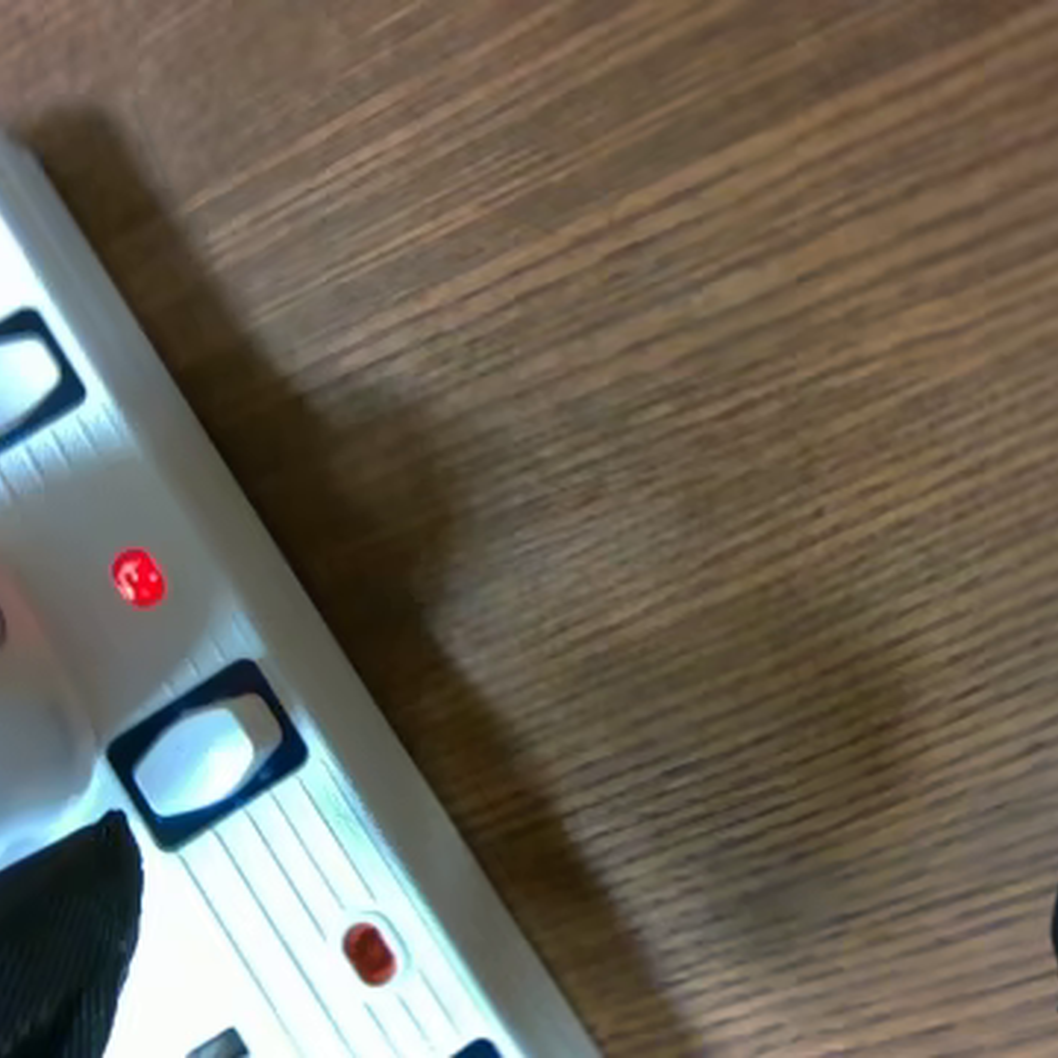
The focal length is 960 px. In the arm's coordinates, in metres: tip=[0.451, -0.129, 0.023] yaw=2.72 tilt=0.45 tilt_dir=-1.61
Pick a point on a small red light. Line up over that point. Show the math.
Small red light: pixel (133, 568)
Spot straight below the gripper: (642, 785)
Offset right in the picture ~ -0.060 m
Offset up in the picture ~ 0.029 m
Picture right, in the arm's axes = (cos(yaw), sin(yaw)) = (cos(2.72), sin(2.72)) = (-0.912, 0.409)
Picture up, in the arm's axes = (-sin(yaw), cos(yaw)) = (-0.409, -0.912)
Move = offset right * picture right + offset up * picture up = -0.060 * (-0.912, 0.409) + 0.029 * (-0.409, -0.912) = (0.043, -0.051) m
Target = tip + move = (0.451, -0.129) + (0.043, -0.051) = (0.494, -0.180) m
Length of the move = sqrt(0.043**2 + (-0.051)**2) = 0.067 m
Already lined up (within 0.02 m)? 0.067 >= 0.02, so no
